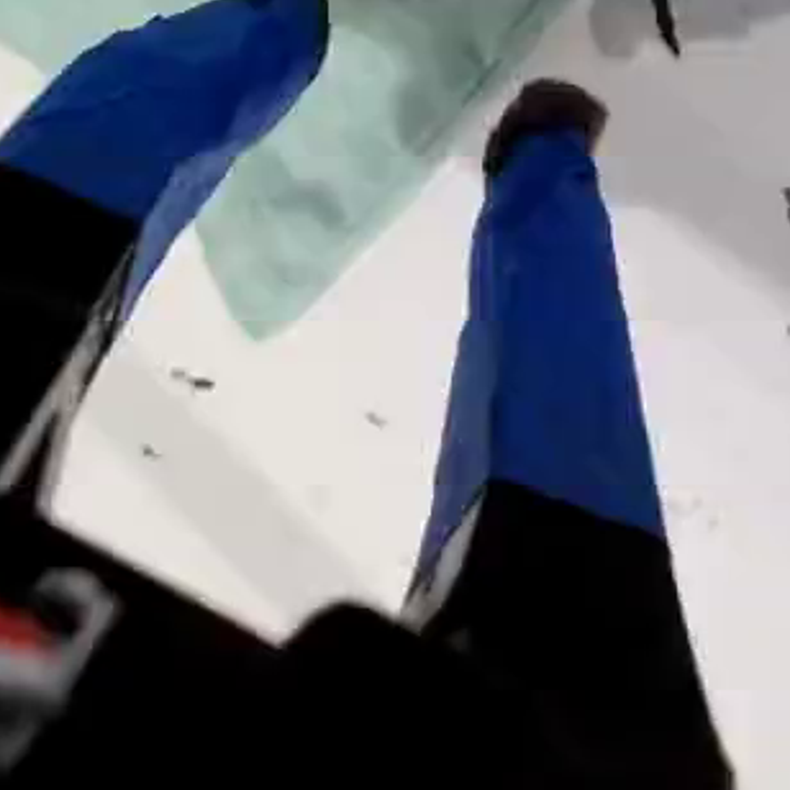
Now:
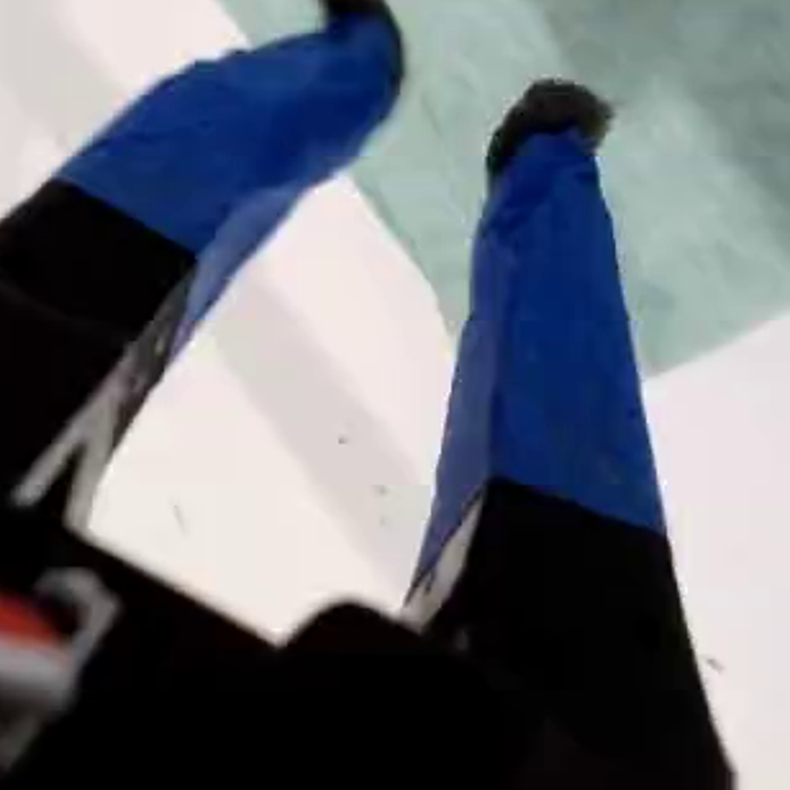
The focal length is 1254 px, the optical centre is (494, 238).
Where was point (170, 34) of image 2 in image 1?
out of view
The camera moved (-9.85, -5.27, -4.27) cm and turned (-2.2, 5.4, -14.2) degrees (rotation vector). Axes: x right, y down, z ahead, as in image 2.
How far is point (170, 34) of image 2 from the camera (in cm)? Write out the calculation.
Match in image 1: out of view, so can't triangulate
Depth ≈ 31.8 cm
